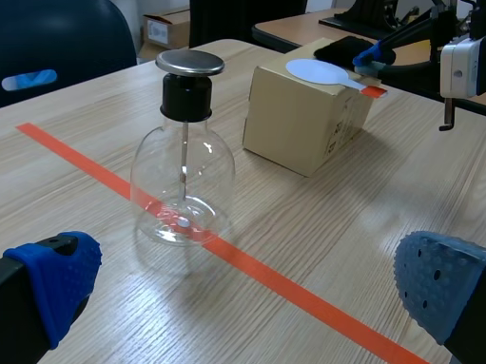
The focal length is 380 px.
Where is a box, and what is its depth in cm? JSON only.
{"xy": [301, 121], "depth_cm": 40.8}
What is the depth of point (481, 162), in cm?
51.2
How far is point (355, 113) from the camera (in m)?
0.465
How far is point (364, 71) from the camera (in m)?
0.398
